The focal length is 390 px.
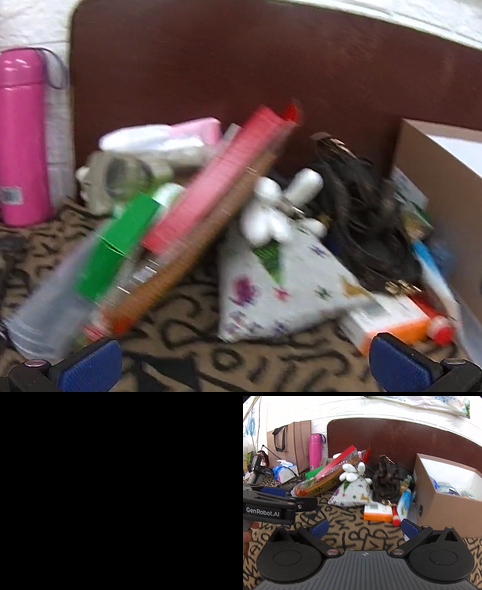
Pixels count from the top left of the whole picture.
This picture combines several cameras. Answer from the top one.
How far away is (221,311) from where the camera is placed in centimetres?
26.7

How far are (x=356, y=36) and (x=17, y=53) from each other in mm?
371

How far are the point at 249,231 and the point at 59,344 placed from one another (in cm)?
15.3

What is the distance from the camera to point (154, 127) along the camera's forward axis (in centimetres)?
43.0

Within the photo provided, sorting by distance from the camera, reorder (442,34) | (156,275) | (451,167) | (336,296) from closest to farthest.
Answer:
(156,275) → (336,296) → (451,167) → (442,34)

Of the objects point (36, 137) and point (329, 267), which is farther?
point (36, 137)

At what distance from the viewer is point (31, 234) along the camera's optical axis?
0.372 m

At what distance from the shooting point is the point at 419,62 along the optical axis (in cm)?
43.1

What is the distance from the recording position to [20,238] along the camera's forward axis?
0.334m

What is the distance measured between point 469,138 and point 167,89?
388 mm

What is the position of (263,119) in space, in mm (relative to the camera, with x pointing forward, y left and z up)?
(286, -16, 56)

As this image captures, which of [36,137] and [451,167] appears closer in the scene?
[451,167]

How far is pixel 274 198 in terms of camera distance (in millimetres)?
272

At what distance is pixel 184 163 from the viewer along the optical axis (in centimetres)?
40.4

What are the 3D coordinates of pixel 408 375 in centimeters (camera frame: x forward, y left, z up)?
(10.1, -5.0, -5.2)

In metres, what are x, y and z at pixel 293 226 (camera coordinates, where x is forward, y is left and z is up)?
(0.305, -0.041, -0.023)

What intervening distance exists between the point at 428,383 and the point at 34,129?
424mm

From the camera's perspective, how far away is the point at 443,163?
1.178 feet

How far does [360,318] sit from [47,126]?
390 millimetres

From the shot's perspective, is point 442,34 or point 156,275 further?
point 442,34

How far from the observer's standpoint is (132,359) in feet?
0.794

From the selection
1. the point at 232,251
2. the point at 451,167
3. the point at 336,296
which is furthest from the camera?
the point at 451,167

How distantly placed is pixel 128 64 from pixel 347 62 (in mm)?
244
